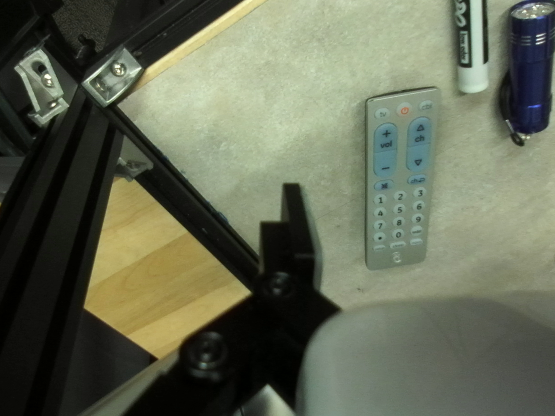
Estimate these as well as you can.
> open gripper how much for the remote? Tell me briefly.
Measured across, the remote comes to 48 mm.
